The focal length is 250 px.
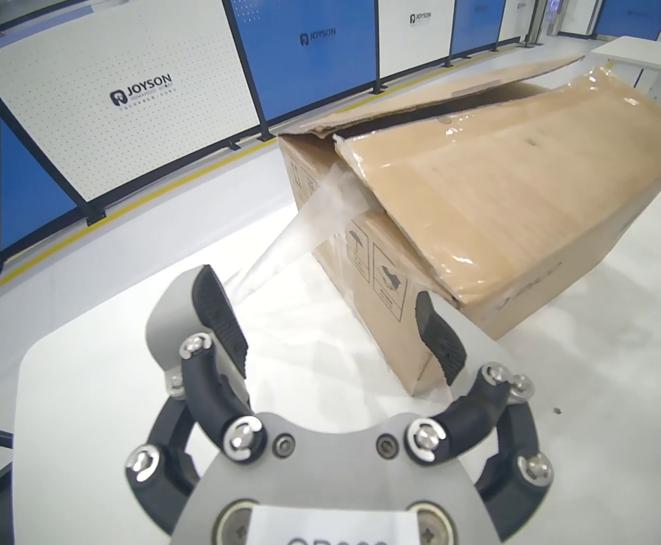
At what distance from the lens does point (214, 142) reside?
195.3 cm

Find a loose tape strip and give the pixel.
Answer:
[315, 212]

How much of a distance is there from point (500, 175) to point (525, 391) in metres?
0.125

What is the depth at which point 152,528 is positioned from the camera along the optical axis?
0.184m

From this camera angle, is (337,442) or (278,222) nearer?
(337,442)

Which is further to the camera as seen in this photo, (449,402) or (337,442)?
(449,402)

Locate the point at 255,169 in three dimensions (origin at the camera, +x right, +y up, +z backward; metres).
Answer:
(-0.617, 0.788, -1.852)

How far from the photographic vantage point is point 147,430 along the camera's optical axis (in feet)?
0.767

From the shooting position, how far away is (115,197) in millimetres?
1726

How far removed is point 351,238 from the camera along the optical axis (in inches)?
7.30

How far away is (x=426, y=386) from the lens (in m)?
0.214

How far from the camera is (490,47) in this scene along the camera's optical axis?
3.257 m

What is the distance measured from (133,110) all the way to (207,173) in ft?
1.887

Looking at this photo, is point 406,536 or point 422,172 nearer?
point 406,536

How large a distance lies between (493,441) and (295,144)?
0.313m

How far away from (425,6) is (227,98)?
236.8cm

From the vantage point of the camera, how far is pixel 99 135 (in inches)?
58.52

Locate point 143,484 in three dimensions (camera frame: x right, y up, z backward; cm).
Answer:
(-5.2, -5.6, -6.0)
